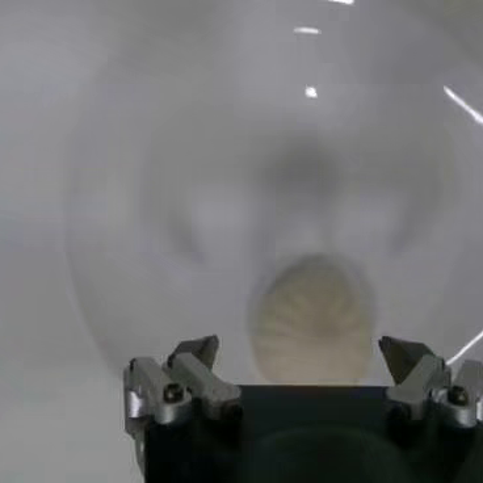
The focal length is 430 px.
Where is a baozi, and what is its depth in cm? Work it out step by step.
Location: (313, 319)
Opposite edges: (248, 320), (374, 320)
Span in the image = 374 - 248 = 126 px
Physical span: about 9.0 cm
Distance = focal length * physical span / span in the image = 430 * 9.0 / 126 = 30.7 cm
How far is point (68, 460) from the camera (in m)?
0.279
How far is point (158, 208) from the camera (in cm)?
28.8
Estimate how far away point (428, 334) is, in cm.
31.2
